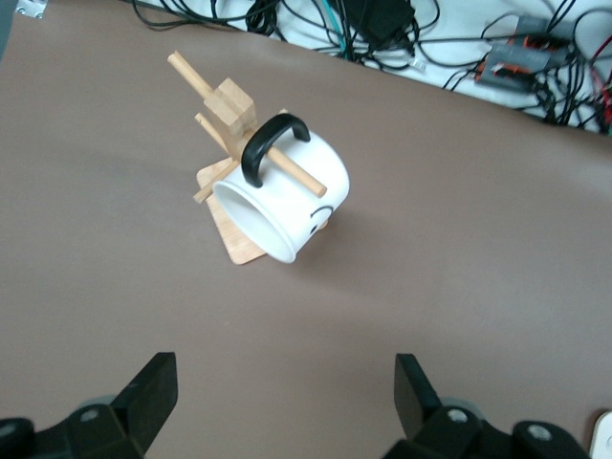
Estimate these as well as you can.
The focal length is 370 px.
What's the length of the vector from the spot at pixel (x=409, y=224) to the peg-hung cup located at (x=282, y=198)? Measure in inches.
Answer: about 14.0 inches
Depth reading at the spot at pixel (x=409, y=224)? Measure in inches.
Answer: about 23.4 inches
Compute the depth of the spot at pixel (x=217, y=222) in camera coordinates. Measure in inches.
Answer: about 22.5 inches
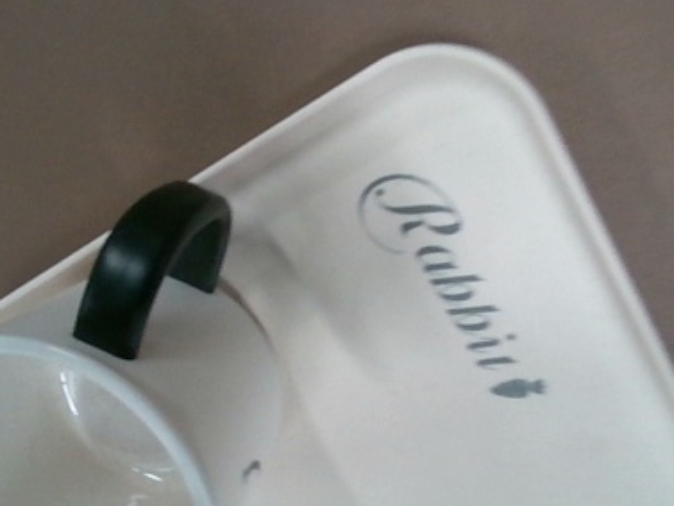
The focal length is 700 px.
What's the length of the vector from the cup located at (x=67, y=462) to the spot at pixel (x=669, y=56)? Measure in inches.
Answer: about 9.1 inches
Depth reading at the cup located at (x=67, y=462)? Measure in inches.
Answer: about 9.3 inches
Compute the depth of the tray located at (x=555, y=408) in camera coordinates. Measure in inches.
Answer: about 8.8 inches
